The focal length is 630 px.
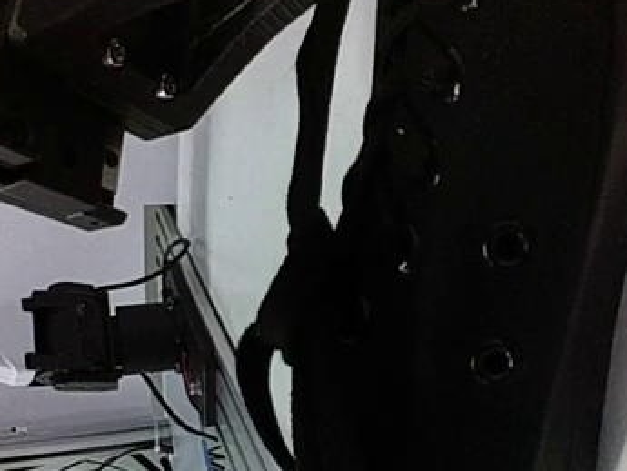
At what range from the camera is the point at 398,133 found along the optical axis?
111 millimetres

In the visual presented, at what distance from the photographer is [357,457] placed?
0.364 ft

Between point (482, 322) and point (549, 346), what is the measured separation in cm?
1.2

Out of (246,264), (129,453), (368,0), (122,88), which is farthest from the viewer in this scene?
(129,453)

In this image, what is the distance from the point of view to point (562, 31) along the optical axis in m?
0.088

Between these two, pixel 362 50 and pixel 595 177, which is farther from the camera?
pixel 362 50

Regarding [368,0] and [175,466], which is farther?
[175,466]

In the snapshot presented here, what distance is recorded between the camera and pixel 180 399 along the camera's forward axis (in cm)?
60.3

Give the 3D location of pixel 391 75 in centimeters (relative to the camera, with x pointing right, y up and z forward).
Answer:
(1.4, 3.0, 11.3)

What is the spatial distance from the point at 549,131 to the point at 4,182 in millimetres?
126

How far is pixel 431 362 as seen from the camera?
0.347ft

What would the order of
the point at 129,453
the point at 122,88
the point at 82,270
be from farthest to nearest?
the point at 129,453, the point at 82,270, the point at 122,88

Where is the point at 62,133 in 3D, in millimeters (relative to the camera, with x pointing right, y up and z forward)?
(-65, 27, 153)

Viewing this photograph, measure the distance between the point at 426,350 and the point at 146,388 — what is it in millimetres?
738

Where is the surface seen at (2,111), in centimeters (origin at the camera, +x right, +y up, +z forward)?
(-7.2, 3.0, 13.3)

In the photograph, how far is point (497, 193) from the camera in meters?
0.097

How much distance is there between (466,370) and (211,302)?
439 millimetres

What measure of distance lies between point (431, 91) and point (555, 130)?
0.88 inches

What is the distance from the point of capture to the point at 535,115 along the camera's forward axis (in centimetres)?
9.2

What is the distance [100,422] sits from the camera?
2.520 ft

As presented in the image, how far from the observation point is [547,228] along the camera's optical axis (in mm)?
95

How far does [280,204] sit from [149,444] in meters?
0.569

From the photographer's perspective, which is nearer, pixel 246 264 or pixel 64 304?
pixel 246 264
